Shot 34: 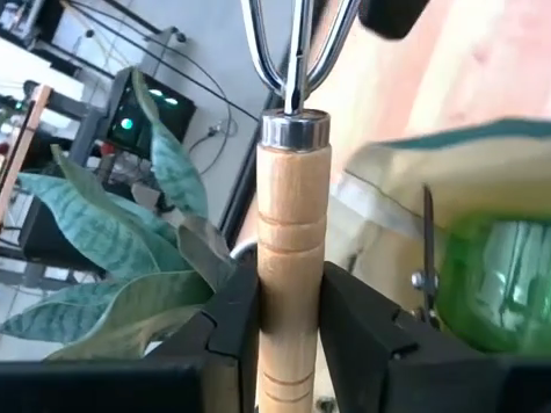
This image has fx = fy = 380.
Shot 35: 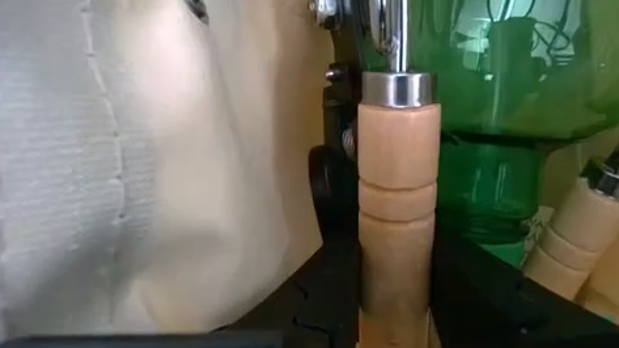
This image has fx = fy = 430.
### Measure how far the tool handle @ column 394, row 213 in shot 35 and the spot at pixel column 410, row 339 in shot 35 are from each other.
30 millimetres

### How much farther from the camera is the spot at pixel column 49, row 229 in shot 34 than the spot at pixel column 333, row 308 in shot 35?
1926 millimetres

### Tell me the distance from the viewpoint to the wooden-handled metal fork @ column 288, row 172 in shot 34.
82 millimetres

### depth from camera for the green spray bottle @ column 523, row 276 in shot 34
177 millimetres

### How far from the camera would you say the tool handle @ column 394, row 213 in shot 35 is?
83 millimetres

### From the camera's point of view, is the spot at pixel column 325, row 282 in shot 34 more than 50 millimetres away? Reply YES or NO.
YES

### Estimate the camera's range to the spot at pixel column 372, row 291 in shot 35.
89 millimetres

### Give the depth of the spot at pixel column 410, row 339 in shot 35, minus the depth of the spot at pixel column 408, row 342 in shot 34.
29 millimetres

